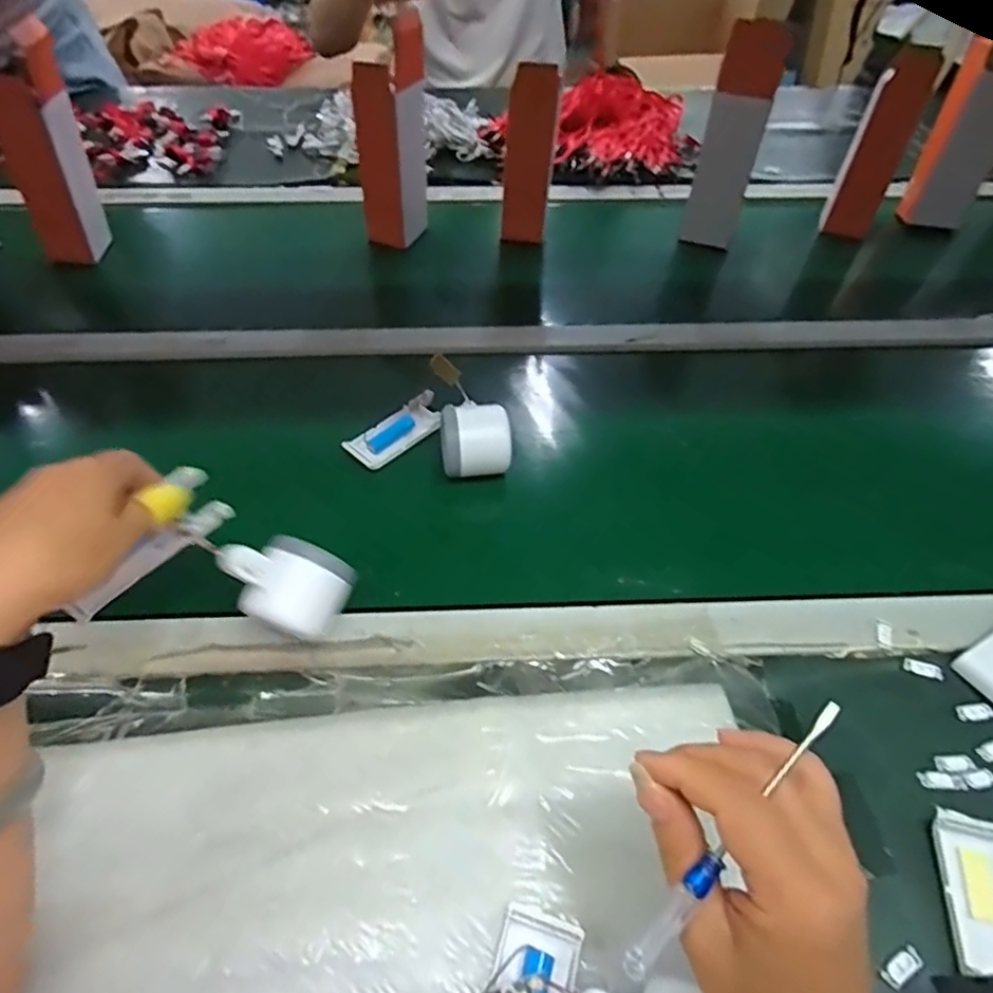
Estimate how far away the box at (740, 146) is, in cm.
73.9
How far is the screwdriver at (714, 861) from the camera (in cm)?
24.6
